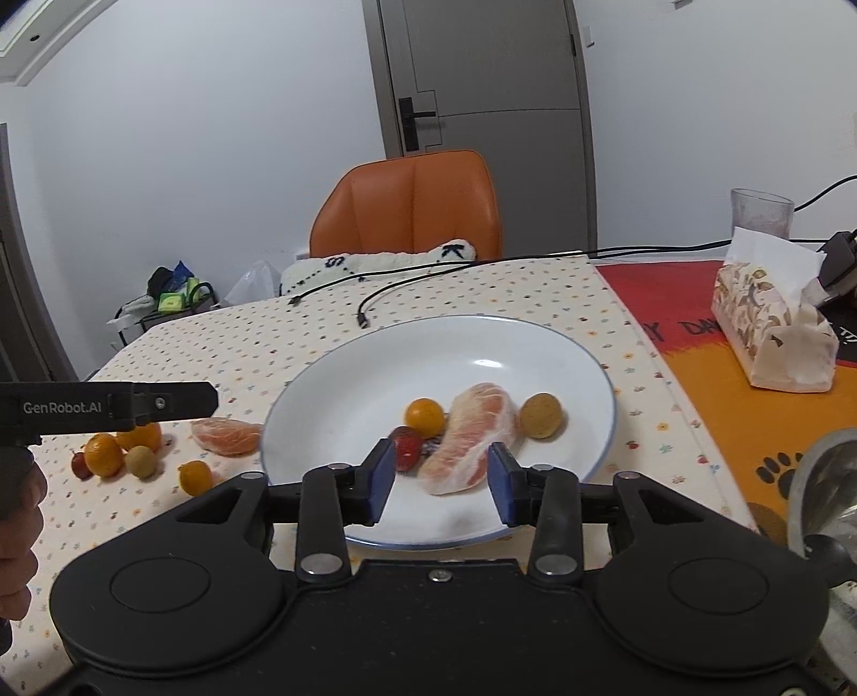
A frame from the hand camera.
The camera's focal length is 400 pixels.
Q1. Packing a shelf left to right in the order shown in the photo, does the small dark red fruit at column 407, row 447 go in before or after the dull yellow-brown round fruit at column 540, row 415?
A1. before

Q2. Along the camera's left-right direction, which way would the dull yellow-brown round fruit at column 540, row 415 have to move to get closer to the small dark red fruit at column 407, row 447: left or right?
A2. left

